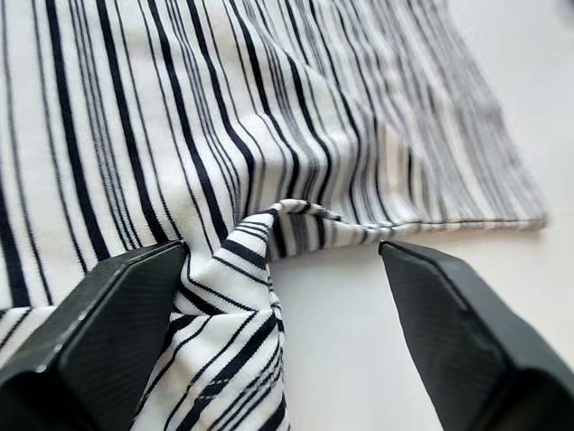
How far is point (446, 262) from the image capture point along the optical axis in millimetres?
67

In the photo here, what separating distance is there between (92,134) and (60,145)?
0.036ft

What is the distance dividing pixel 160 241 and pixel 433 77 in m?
0.21

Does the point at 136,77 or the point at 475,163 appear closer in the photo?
the point at 136,77

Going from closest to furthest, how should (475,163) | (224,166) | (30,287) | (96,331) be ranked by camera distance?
1. (96,331)
2. (30,287)
3. (224,166)
4. (475,163)

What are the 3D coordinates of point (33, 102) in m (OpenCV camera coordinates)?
(-0.088, -0.039, 0.096)

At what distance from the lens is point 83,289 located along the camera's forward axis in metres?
0.06

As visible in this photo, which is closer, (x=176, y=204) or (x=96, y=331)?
(x=96, y=331)

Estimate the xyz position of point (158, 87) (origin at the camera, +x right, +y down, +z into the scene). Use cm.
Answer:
(-5.3, -5.3, 11.6)

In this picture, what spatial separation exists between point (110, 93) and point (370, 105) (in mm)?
134

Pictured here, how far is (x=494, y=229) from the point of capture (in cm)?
18.4

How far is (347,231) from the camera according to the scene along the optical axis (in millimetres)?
132

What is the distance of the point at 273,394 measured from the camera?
0.262ft

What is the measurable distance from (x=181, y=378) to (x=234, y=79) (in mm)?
125

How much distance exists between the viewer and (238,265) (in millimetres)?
89

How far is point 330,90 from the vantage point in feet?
0.50

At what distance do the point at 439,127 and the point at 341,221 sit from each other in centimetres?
11.8

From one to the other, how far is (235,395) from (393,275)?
0.202 feet

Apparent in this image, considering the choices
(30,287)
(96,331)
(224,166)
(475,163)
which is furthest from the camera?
(475,163)

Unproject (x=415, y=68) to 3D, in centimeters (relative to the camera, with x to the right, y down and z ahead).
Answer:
(8.9, -10.2, 19.7)

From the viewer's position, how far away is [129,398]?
63 mm

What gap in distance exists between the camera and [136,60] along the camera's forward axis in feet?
0.38

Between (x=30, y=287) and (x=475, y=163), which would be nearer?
(x=30, y=287)
